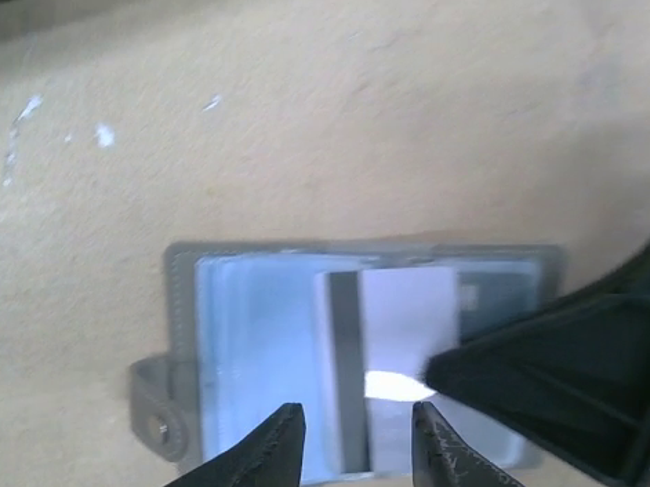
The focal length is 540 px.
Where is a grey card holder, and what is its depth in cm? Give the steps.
Pixel: (329, 329)
Edges: (346, 243), (346, 478)
Apparent span = 478 - 243 = 235 px
True span ≈ 9.8 cm
Distance = focal length * true span / apparent span = 540 * 9.8 / 235 = 22.5 cm
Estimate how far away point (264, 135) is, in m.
0.192
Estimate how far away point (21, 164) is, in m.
0.171
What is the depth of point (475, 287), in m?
0.222
